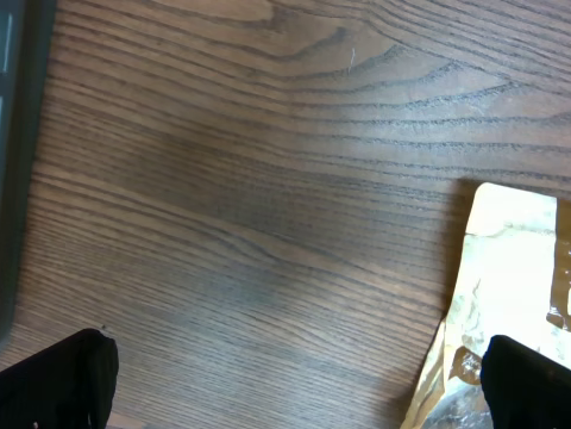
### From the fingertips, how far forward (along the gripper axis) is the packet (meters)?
0.085 m

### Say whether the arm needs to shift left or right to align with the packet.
right

